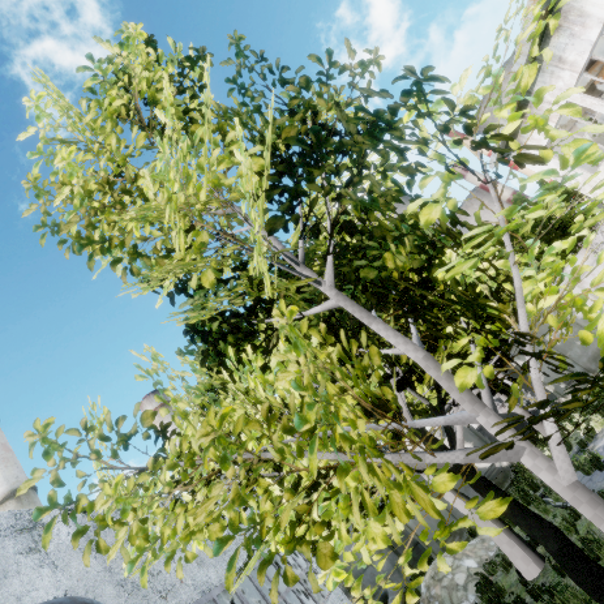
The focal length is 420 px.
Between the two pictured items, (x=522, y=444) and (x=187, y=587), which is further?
(x=187, y=587)

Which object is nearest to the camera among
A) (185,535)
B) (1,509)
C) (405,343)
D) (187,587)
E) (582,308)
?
(185,535)

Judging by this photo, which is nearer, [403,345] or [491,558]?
[403,345]

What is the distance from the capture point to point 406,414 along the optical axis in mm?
8098

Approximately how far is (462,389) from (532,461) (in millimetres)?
691

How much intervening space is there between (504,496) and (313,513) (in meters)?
5.00

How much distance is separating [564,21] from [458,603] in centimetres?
2126

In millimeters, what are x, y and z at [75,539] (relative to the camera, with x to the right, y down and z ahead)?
(-1477, 1515, 2694)

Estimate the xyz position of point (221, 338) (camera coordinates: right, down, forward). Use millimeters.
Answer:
(-1025, 424, 5134)

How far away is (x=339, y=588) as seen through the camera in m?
19.5

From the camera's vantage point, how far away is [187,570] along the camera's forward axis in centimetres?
1048

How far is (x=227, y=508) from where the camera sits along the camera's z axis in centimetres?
354

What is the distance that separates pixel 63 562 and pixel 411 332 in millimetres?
7424

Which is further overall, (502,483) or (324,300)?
(502,483)

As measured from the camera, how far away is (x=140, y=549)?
2.69 m

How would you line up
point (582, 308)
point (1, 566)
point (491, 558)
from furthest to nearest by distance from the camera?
1. point (491, 558)
2. point (1, 566)
3. point (582, 308)

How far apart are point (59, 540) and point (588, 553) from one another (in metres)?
10.4

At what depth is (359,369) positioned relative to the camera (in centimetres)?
340

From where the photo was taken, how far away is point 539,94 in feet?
9.17

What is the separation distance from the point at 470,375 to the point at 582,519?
10.7m

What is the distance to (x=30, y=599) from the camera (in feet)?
20.7

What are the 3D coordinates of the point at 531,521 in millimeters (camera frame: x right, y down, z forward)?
(3510, 3350, 7130)

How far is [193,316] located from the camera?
11.3ft
